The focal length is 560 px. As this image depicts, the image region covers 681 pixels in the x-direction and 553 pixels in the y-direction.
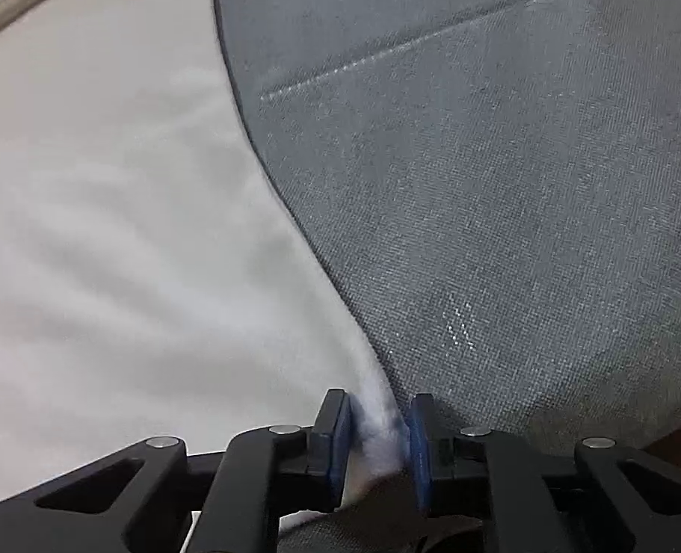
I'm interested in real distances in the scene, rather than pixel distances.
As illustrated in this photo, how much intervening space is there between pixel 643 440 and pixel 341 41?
192 millimetres

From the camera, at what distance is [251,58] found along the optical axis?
0.758 ft

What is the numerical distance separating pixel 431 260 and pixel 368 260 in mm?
21

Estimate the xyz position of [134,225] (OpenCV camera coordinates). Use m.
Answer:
(-0.083, -0.020, 0.214)

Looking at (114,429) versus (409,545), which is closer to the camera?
(409,545)

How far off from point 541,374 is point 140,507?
0.130 metres

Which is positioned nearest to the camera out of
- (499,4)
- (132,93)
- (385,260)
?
(385,260)

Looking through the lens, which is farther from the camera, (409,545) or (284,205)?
(284,205)

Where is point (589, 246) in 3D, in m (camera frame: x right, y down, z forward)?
(0.082, -0.010, 0.173)

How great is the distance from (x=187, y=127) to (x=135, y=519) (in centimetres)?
18.7

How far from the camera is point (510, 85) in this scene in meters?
0.198

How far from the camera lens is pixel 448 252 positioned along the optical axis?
18.3cm

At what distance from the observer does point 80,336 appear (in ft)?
0.663

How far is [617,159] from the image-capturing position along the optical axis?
0.180m

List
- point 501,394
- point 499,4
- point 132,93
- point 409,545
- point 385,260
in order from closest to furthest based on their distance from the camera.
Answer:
point 409,545 → point 501,394 → point 385,260 → point 499,4 → point 132,93

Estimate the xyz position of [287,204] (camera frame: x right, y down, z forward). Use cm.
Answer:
(-1.9, -2.6, 20.3)

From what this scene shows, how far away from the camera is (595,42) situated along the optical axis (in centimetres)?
19.7

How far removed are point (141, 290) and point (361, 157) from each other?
9.6 cm

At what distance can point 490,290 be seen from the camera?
17.6 cm

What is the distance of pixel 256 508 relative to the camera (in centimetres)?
7.2

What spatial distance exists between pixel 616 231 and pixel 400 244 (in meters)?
0.074

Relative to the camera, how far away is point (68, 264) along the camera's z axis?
0.215 metres
